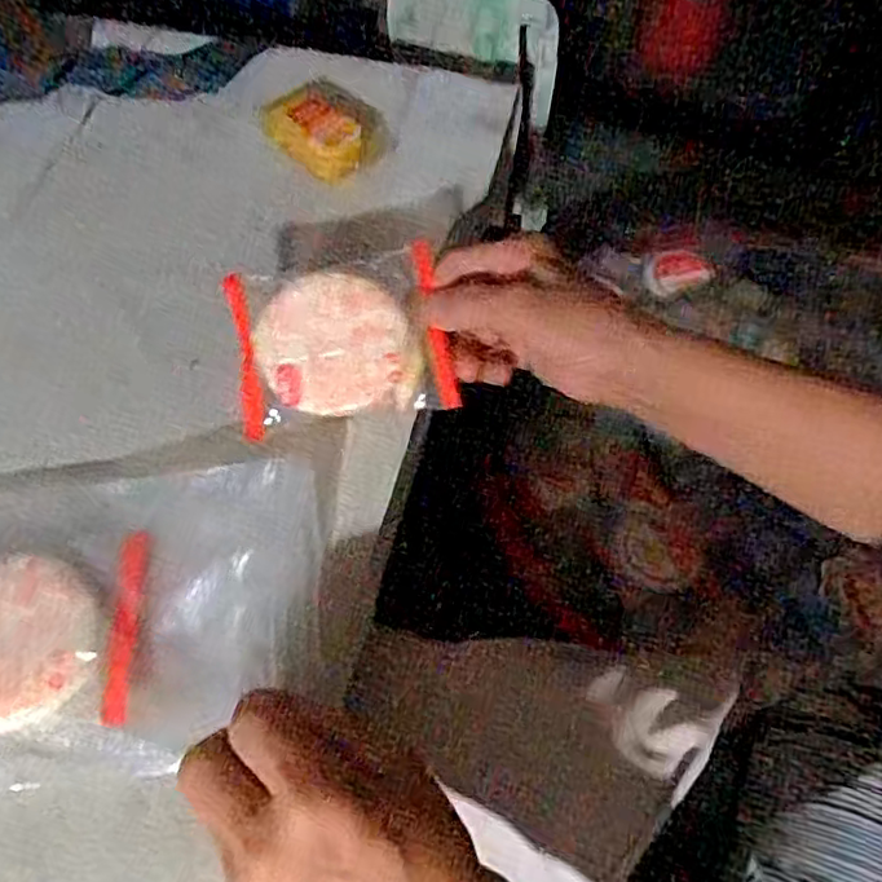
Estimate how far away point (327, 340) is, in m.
0.39
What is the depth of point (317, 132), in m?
0.51
